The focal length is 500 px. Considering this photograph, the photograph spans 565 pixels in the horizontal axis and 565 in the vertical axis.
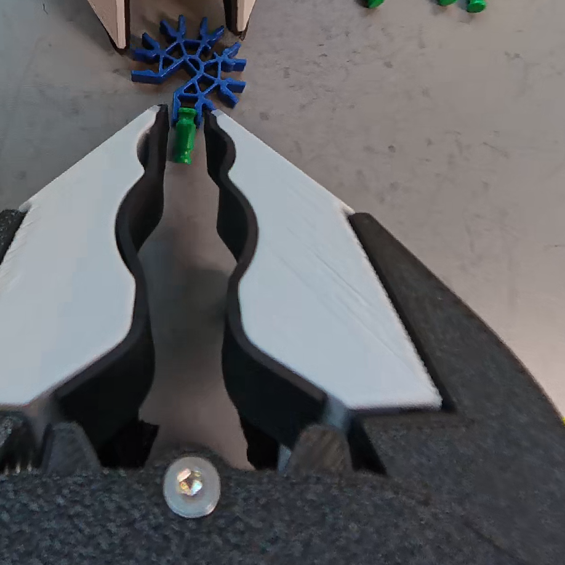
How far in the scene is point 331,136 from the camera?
167 millimetres

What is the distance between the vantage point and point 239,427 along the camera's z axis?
156 millimetres

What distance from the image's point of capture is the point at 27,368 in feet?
0.219

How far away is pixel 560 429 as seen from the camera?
7.5cm

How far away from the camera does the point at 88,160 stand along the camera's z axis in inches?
4.06

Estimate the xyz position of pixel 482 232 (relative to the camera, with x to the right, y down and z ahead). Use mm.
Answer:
(63, -20, 180)

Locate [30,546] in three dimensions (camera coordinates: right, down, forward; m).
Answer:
(-0.025, 0.024, 0.051)

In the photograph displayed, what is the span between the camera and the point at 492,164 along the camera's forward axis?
183 mm

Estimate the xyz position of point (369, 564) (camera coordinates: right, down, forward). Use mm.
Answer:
(7, 25, 56)

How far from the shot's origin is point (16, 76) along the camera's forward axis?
0.448ft

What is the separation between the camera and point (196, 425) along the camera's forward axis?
0.499 feet

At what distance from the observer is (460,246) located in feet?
0.584
